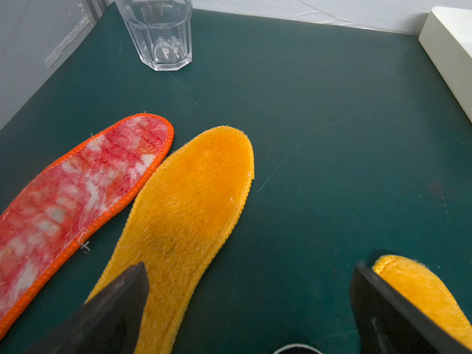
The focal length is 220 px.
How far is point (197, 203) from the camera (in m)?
0.162
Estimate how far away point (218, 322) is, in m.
0.131
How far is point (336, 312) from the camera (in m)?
0.138
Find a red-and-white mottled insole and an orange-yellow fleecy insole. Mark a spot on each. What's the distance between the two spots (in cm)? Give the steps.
Red-and-white mottled insole: at (85, 188), depth ~ 16.3 cm
Orange-yellow fleecy insole: at (190, 201), depth ~ 16.2 cm
Offset across the image ~ 8.1 cm
Depth offset = 16.3 - 16.2 = 0.1 cm
Total distance = sqrt(offset across the image**2 + depth offset**2) = sqrt(8.1**2 + 0.1**2) = 8.1 cm
